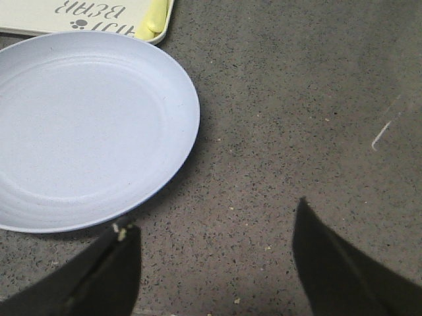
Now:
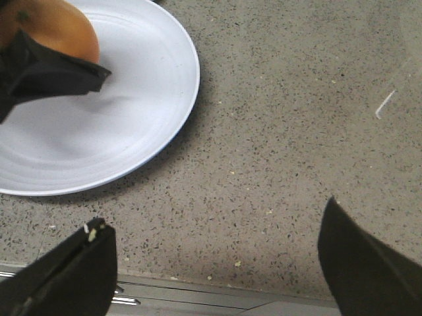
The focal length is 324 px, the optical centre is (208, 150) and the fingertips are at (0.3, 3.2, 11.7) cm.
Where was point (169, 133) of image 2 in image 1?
[170, 169]
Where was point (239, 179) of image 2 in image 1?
[238, 215]
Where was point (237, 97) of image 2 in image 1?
[236, 135]
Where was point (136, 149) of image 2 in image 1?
[139, 186]
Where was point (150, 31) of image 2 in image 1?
[152, 72]
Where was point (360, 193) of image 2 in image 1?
[356, 228]
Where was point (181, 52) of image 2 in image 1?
[182, 92]
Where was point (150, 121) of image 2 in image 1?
[152, 158]
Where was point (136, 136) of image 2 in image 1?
[138, 173]
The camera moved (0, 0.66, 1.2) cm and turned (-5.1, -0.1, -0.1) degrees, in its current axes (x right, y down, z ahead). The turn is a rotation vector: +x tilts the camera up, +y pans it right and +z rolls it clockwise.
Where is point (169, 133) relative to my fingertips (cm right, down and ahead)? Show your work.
Same point in image 1: (170, 169)
Lens distortion: small
Corrected for the turn = (170, 169) rotated by (5.1, 0.1, 0.1) degrees = (171, 140)
Shift in y = 140 − 133 = 7 px, too small to triangulate
Depth ≈ 25.9 cm
Right of the camera = (x − centre x) × depth ÷ focal length = (169 − 208) × 25.9 ÷ 324 = -3.1 cm
Down from the camera = (y − centre y) × depth ÷ focal length = (133 − 150) × 25.9 ÷ 324 = -1.4 cm
Offset = (right, down, depth) − fingertips = (-3.1, -1.4, 25.9) − (0.3, 3.2, 11.7) = (-3.4, -4.6, 14.2) cm
Would the fingertips close on that exact spot? no
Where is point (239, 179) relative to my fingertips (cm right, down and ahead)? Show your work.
Same point in image 1: (238, 215)
Lens distortion: small
Corrected for the turn = (238, 215) rotated by (5.1, 0.1, 0.1) degrees = (238, 186)
Shift in y = 186 − 179 = 7 px, too small to triangulate
Depth ≈ 27.0 cm
Right of the camera = (x − centre x) × depth ÷ focal length = (239 − 208) × 27.0 ÷ 324 = 2.6 cm
Down from the camera = (y − centre y) × depth ÷ focal length = (179 − 150) × 27.0 ÷ 324 = 2.4 cm
Offset = (right, down, depth) − fingertips = (2.6, 2.4, 27.0) − (0.3, 3.2, 11.7) = (2.3, -0.8, 15.3) cm
Would the fingertips close on that exact spot? no
